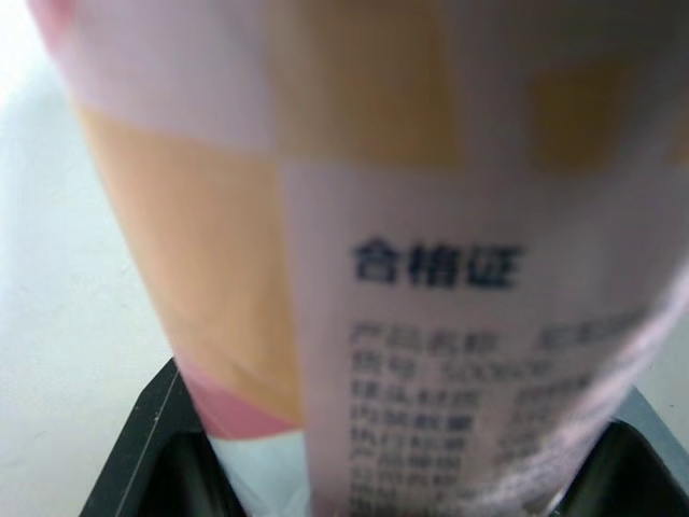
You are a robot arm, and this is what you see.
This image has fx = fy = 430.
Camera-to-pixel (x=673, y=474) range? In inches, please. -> 2.3 inches.
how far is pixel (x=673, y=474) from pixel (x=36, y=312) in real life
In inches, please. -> 5.7 inches.
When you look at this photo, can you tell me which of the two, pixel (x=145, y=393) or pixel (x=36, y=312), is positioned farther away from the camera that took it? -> Pixel (x=36, y=312).
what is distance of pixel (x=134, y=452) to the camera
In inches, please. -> 2.4 inches.
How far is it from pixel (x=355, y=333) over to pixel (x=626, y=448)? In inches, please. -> 1.8 inches.
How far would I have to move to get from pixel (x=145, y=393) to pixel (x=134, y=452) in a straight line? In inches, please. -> 0.4 inches.
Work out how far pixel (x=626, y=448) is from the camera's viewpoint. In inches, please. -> 2.5 inches.
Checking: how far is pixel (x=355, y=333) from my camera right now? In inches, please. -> 2.0 inches.
